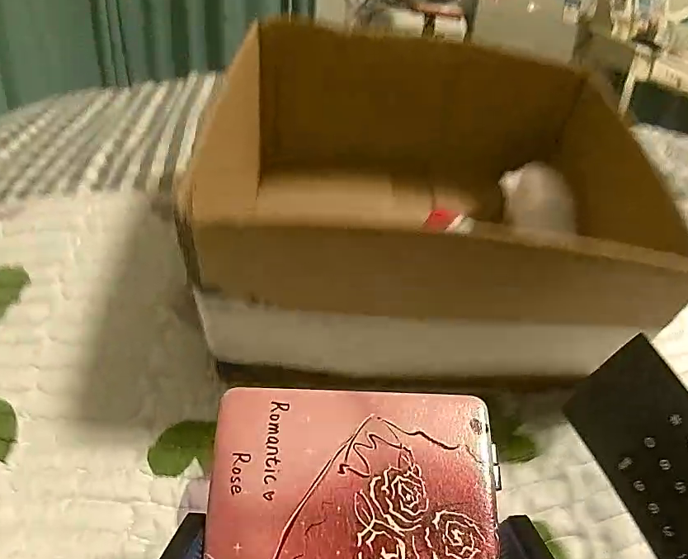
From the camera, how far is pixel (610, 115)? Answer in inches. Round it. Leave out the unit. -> 11
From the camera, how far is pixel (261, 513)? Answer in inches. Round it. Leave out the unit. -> 4
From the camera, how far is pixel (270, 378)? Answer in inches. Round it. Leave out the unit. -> 9
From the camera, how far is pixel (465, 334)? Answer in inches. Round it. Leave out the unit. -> 8
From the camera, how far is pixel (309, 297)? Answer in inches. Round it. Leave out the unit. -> 8
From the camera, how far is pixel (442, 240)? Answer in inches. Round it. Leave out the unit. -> 7
